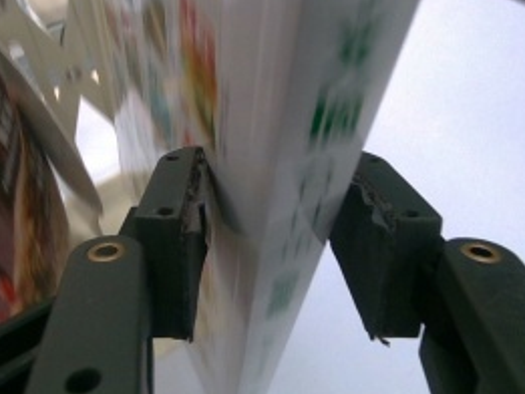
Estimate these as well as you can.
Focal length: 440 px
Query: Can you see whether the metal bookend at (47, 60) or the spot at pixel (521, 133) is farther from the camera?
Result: the spot at pixel (521, 133)
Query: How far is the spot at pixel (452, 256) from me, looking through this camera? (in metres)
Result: roughly 0.075 m
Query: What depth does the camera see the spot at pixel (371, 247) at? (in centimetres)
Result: roughly 8.8 cm
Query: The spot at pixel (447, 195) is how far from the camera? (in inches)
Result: roughly 12.6 in
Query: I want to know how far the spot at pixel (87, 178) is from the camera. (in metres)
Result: roughly 0.220 m
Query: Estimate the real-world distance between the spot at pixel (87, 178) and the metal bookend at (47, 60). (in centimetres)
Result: roughly 7.1 cm
